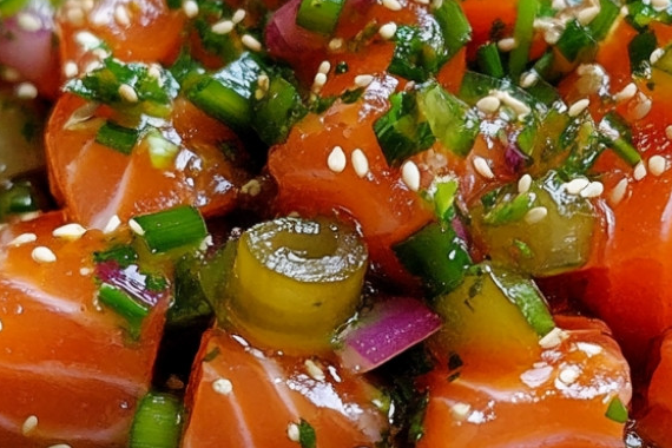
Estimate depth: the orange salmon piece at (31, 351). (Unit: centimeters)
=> 22.1 cm
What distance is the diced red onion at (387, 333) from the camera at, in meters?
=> 0.219 m
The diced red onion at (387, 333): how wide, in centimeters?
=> 0.6 cm
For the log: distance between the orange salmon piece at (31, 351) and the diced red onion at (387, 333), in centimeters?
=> 3.9 cm
